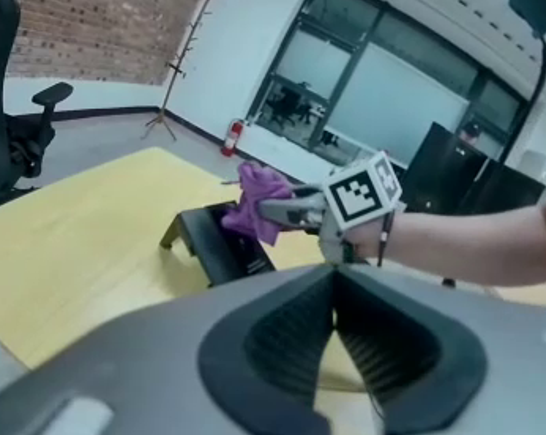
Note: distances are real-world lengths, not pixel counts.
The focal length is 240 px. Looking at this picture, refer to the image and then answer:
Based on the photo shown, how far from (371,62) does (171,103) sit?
248.3cm

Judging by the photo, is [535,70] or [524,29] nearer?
[524,29]

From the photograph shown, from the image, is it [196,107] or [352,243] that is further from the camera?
[196,107]

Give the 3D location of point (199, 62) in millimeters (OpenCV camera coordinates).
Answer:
(-924, -1713, 2368)

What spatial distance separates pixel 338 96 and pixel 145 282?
273.7 centimetres

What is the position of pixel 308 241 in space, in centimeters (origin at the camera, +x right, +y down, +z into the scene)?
(8.5, 6.2, 59.4)

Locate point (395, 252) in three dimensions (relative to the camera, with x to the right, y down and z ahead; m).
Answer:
(0.152, 0.051, 0.282)

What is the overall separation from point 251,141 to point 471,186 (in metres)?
2.31

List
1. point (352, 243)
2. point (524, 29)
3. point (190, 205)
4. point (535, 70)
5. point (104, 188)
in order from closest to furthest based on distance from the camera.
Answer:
point (352, 243)
point (104, 188)
point (190, 205)
point (524, 29)
point (535, 70)

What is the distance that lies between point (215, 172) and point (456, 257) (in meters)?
2.14

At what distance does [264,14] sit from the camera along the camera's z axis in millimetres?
2003

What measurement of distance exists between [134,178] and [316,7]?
293.0cm

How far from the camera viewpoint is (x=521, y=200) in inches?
28.72

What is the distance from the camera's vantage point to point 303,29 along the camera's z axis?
2.20 m

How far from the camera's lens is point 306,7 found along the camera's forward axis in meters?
2.07

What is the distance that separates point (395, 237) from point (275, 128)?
8.908 feet

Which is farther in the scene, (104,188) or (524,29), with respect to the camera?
(524,29)

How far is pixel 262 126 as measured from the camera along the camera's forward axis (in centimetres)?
277.2

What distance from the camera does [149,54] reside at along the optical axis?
2.02 metres

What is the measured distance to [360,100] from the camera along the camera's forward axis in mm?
2413

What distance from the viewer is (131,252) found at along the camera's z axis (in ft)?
1.18

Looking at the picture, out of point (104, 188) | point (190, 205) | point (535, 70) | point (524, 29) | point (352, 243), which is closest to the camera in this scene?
point (352, 243)

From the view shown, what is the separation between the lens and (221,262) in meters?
0.34
